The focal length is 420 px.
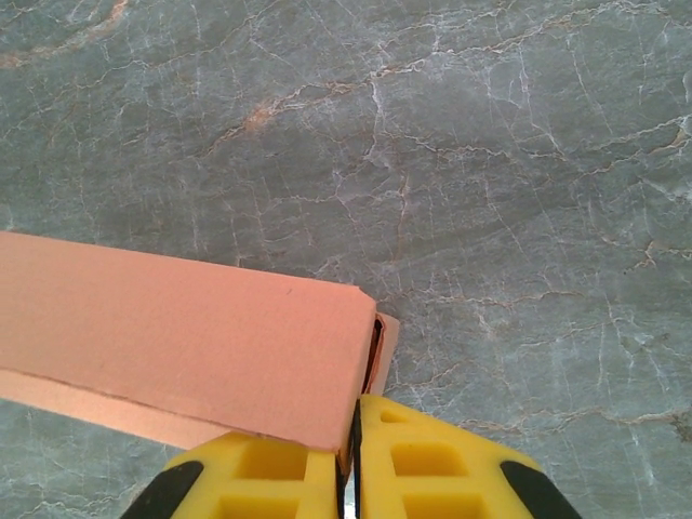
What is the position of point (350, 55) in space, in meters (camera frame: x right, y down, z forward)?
(0.000, -0.102, 0.213)

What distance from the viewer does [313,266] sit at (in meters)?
0.20

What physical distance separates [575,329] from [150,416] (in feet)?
0.56

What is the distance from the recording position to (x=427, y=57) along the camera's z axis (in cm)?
20.6

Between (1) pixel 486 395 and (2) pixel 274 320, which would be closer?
(2) pixel 274 320

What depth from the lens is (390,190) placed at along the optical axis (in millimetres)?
203

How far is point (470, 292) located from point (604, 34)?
13.5 centimetres

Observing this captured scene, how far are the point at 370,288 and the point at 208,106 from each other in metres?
0.13

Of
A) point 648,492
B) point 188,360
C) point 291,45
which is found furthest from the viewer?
point 291,45

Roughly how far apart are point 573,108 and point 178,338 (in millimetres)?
193

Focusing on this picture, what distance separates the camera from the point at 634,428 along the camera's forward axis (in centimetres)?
17.4

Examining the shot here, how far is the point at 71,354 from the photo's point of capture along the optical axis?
8.6cm

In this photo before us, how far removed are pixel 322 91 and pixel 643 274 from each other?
17.1 centimetres

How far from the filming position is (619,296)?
0.593 ft

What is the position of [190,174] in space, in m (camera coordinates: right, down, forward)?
(-0.084, -0.043, 0.222)

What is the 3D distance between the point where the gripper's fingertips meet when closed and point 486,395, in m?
0.11

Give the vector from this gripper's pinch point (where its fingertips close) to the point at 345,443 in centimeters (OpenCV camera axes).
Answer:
(-0.1, -0.3, -2.0)

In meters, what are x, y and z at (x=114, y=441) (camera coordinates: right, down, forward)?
(-0.120, 0.094, 0.213)

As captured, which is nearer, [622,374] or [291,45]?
[622,374]

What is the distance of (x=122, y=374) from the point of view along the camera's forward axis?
8.3 cm

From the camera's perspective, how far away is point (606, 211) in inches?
7.29

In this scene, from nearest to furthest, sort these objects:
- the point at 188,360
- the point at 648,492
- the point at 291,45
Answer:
the point at 188,360
the point at 648,492
the point at 291,45

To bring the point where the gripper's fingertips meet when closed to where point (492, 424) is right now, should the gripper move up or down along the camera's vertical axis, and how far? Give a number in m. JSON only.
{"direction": "down", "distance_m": 0.038}

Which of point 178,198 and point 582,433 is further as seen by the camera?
point 178,198

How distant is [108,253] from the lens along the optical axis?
102 millimetres

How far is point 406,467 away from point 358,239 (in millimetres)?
139

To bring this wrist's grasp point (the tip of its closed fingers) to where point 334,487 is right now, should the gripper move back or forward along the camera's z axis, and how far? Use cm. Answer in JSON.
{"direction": "back", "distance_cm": 3.6}
